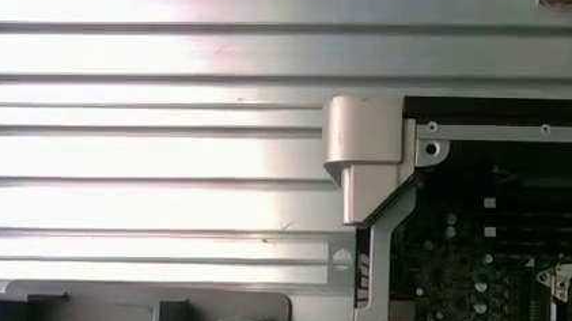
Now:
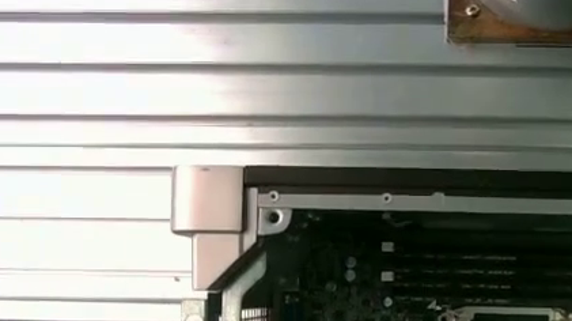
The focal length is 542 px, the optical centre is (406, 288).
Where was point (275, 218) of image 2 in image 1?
[432, 149]
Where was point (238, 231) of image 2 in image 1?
[396, 162]
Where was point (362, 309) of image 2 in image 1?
[459, 267]
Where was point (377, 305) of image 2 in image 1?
[474, 263]
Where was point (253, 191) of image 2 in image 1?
[411, 121]
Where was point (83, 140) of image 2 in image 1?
[173, 101]
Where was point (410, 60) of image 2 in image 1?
[502, 21]
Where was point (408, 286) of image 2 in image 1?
[506, 244]
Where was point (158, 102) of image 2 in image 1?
[248, 63]
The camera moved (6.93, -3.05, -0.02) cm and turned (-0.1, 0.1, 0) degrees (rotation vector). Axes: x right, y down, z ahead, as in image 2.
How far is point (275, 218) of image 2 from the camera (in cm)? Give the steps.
Same point in image 1: (432, 149)
Lens distortion: small
Without the rotation = (432, 149) rotated by (0.1, -0.1, 0) degrees = (431, 148)
Parallax in x = 431 − 275 = 156 px
Pixels from centre = 431 − 406 = 25 px
Depth = (focal length × move right − pixels from centre × move ahead) / parallax = (542 × 6.93 − 25 × (-0.02)) / 156 = (3756.06 − (-0.5)) / 156 = 3756.56 / 156 = 24.1 cm
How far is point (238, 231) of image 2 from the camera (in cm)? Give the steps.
Same point in image 1: (396, 162)
Lens distortion: small
Without the rotation = (396, 162) rotated by (0.1, -0.1, 0) degrees = (395, 161)
Parallax in x = 395 − 238 = 157 px
Pixels from centre = 395 − 406 = -11 px
Depth = (focal length × move right − pixels from centre × move ahead) / parallax = (542 × 6.93 − (-11) × (-0.02)) / 157 = (3756.06 − 0.22) / 157 = 3755.84 / 157 = 23.9 cm
